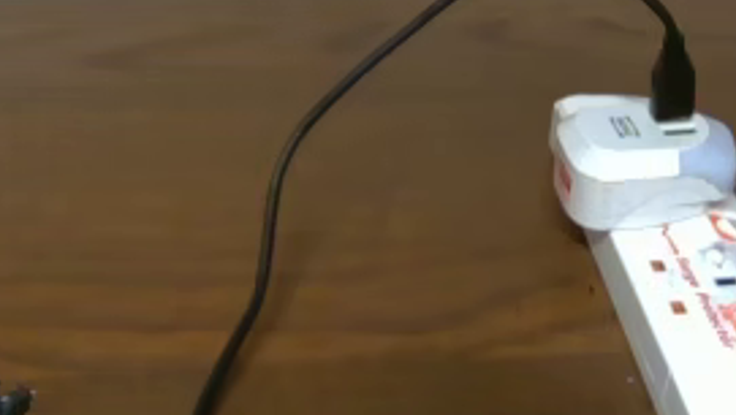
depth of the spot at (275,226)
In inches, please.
About 15.1 in.
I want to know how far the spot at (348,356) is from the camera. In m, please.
About 0.330 m.
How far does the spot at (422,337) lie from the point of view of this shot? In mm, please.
About 336 mm.
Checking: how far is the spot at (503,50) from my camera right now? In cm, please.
About 52.3 cm.
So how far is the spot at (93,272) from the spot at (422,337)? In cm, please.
About 13.8 cm.
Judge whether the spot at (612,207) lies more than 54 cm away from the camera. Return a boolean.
False
